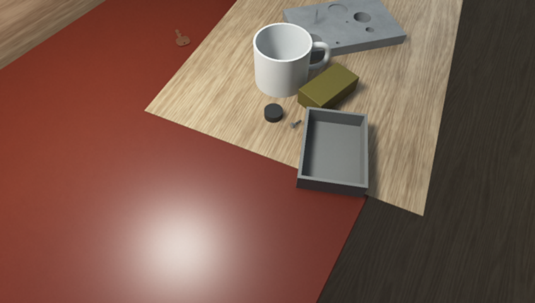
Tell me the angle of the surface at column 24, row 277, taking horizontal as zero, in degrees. 0
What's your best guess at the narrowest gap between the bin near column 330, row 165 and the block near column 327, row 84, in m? 0.003
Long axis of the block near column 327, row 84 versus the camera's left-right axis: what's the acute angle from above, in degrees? 42
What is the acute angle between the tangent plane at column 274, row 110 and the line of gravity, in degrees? 90
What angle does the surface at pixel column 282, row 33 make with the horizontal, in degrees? 90
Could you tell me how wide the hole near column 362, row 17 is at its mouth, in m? 0.034
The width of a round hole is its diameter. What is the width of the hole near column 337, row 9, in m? 0.039
